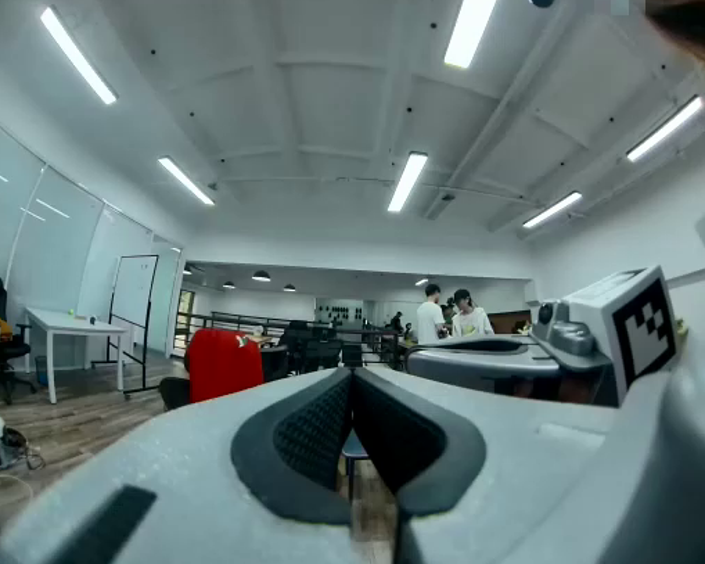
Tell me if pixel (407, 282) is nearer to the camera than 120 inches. No
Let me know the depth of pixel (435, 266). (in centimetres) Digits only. 454.2
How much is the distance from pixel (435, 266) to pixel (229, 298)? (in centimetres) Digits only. 618.8
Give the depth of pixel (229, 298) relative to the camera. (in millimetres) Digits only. 6231
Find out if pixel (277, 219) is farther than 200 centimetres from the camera Yes
